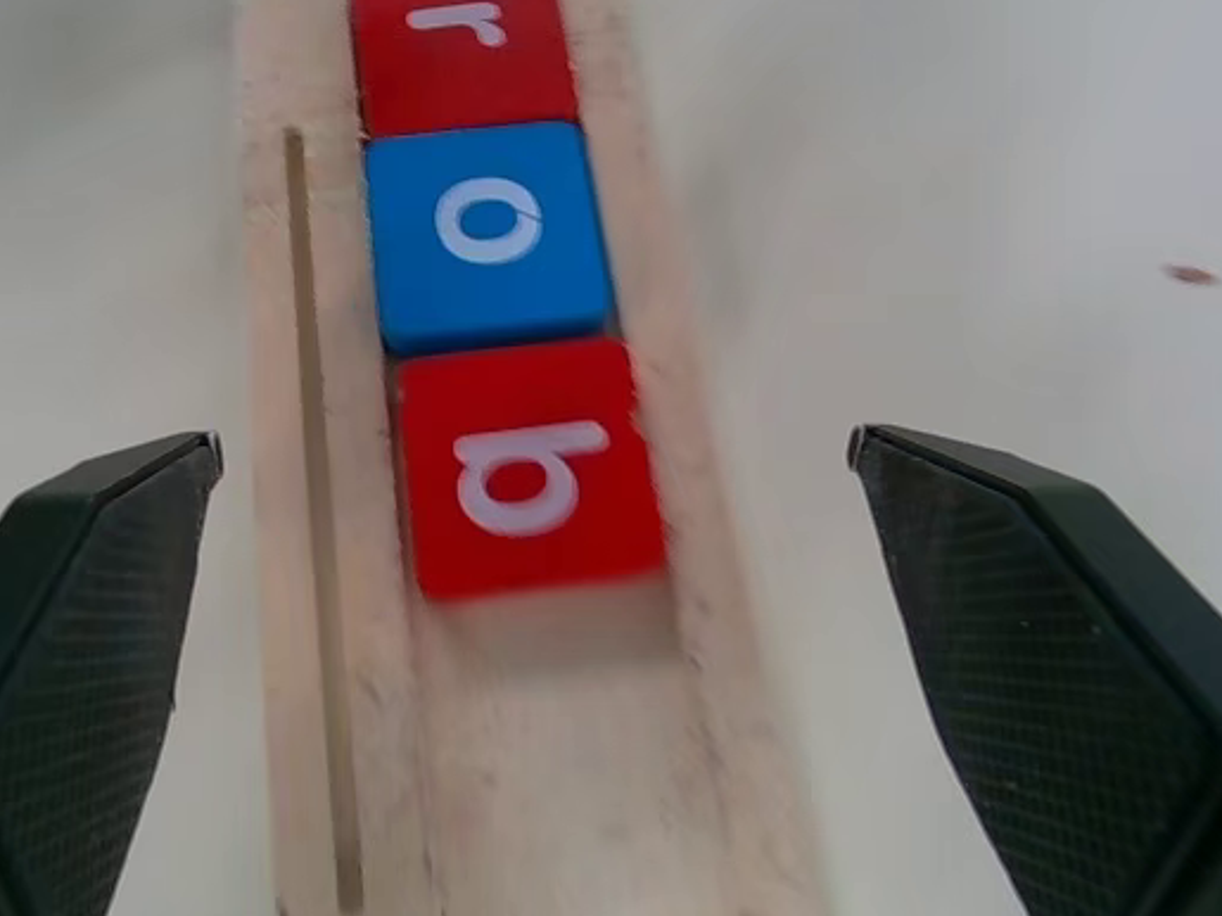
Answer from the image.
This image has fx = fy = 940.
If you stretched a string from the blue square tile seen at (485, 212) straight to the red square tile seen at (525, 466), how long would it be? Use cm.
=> It's about 3.7 centimetres.
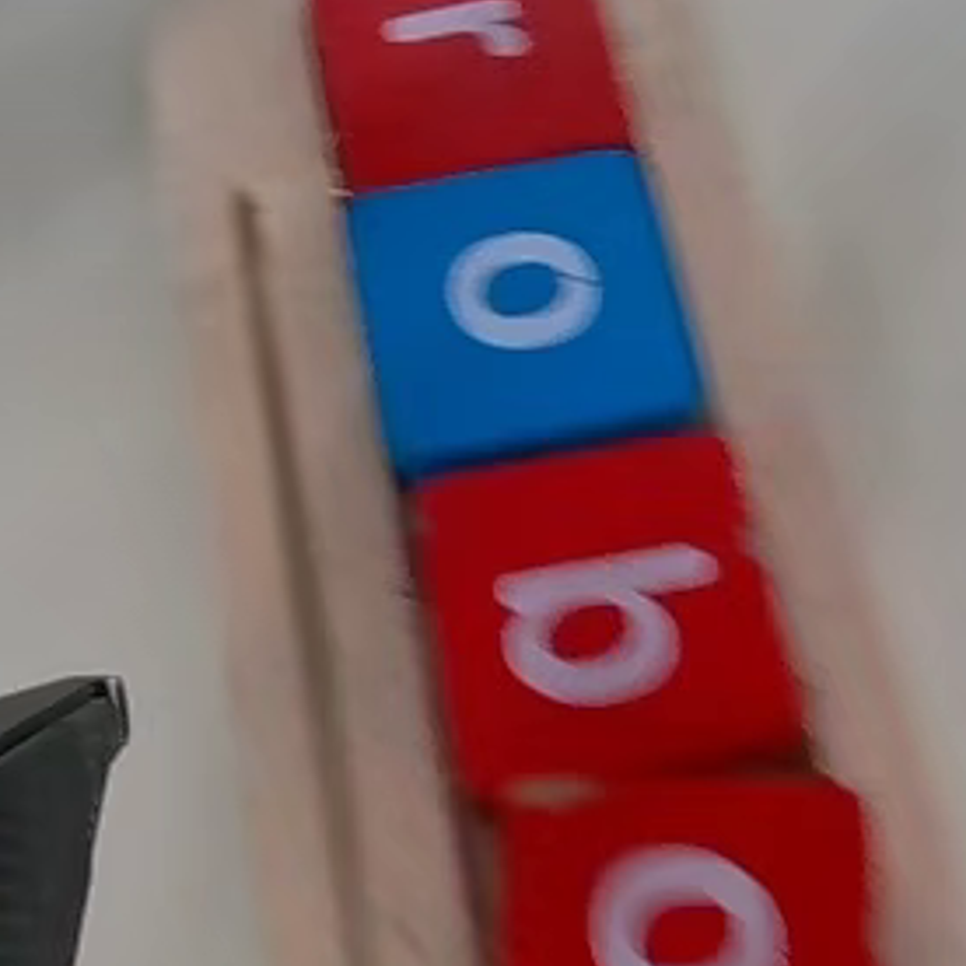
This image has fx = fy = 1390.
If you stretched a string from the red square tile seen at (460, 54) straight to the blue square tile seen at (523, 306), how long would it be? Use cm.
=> It's about 3.3 centimetres.
